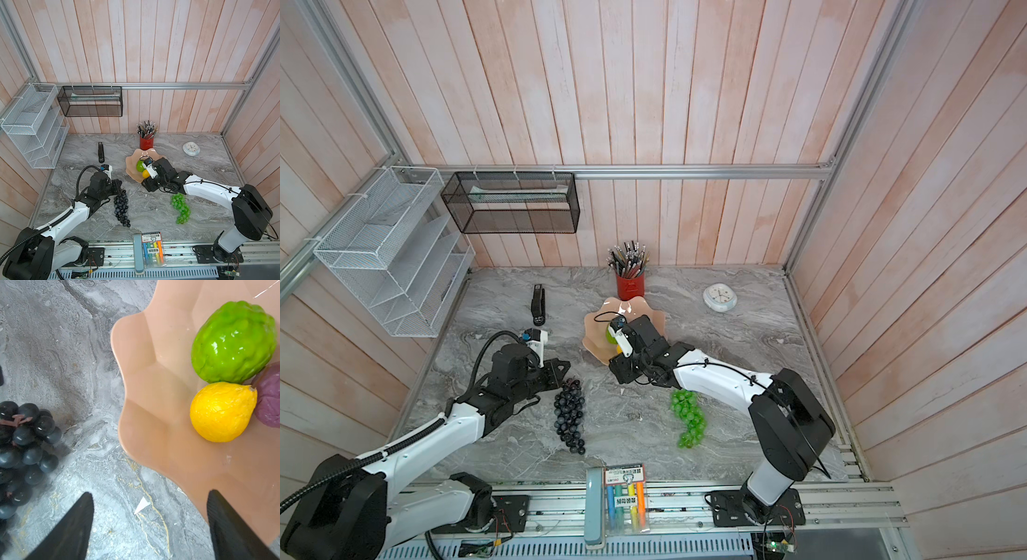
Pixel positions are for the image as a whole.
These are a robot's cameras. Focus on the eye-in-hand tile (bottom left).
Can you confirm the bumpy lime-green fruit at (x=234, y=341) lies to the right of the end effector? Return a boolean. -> true
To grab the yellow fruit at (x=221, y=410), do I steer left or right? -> right
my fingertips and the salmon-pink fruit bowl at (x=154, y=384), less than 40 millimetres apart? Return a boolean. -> false
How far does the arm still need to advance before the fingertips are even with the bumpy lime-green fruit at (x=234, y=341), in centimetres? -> 8.0
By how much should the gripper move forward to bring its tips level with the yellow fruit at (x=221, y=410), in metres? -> 0.061
